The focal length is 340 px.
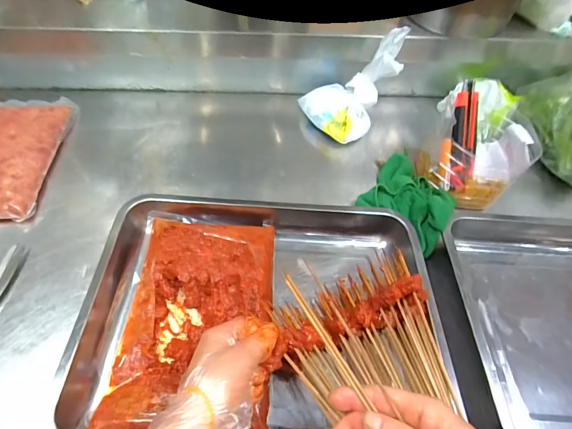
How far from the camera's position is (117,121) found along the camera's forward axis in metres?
0.59

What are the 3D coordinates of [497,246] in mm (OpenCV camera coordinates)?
(301, 46, 504)

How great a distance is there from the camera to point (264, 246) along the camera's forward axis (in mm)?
437

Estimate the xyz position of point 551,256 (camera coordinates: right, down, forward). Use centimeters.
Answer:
(38.7, 6.2, 52.0)

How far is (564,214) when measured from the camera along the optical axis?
1.963ft

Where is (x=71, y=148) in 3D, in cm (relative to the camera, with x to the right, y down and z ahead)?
(-36.3, -11.1, 55.3)

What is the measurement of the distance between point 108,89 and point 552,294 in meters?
0.82

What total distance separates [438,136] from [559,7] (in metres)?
0.33

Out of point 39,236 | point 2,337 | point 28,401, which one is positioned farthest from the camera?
point 39,236

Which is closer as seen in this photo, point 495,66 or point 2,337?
point 2,337

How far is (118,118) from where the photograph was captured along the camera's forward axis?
0.59 m

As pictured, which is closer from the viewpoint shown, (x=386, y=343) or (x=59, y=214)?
(x=386, y=343)

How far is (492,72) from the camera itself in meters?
0.68

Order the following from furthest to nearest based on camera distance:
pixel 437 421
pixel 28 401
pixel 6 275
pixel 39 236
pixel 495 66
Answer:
pixel 495 66 > pixel 39 236 > pixel 6 275 > pixel 28 401 > pixel 437 421

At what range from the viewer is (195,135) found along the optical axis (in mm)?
580

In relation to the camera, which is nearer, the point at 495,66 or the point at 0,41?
the point at 0,41

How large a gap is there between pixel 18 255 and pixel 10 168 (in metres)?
0.15

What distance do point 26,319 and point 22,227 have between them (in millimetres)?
158

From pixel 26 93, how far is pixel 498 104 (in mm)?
879

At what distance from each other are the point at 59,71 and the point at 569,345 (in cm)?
92.5

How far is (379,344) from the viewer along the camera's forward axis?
35.9cm

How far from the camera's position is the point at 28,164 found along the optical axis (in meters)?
0.50

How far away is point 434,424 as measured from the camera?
243 millimetres
